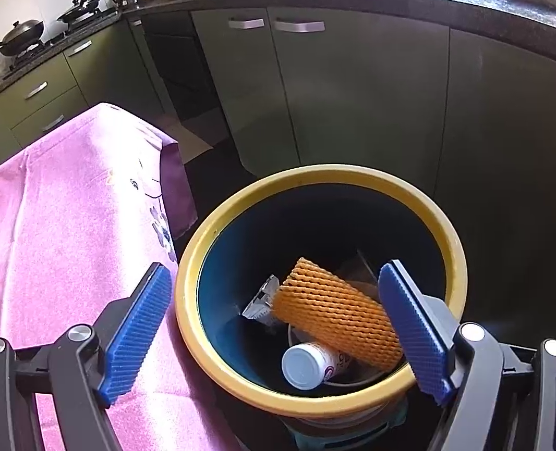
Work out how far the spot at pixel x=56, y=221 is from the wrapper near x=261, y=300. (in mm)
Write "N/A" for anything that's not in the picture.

248

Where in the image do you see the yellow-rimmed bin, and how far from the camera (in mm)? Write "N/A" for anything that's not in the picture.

x=221, y=363, 214 mm

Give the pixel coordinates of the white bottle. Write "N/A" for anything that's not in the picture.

x=310, y=363

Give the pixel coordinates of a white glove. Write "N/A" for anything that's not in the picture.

N/A

